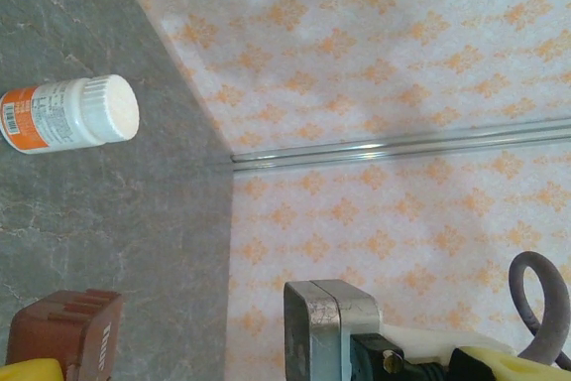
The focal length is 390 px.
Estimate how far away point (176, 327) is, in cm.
49.6
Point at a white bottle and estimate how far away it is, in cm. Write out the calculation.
Location: (70, 113)
Edge pixels: (63, 80), (72, 149)
Span in pixels = √((72 − 63)² + (149 − 80)²) = 70 px
Real span ≈ 4.3 cm
Distance from the camera = focal length × real span / span in pixels = 390 × 4.3 / 70 = 24.0 cm
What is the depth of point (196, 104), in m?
0.619
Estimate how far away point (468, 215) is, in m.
0.726
